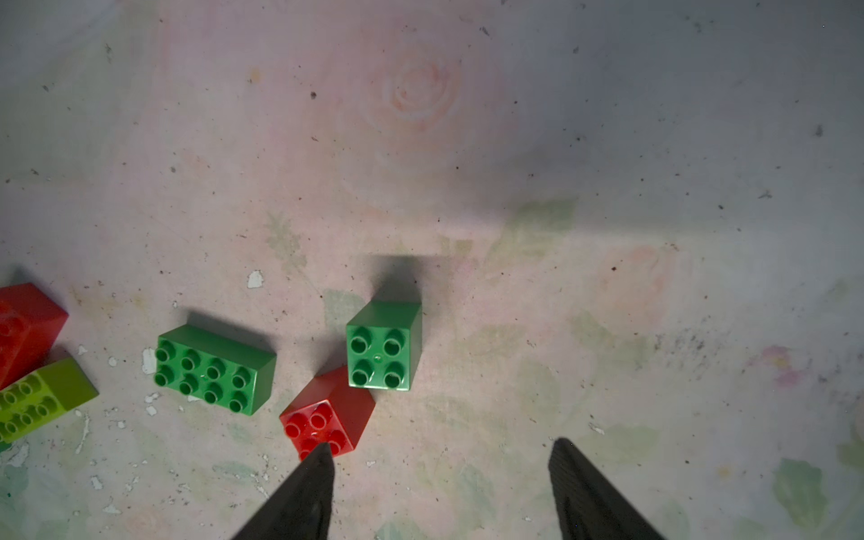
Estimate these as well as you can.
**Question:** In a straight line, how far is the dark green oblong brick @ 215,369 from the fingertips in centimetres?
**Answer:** 16.5 centimeters

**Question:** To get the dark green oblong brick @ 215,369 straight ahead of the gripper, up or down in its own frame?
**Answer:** down

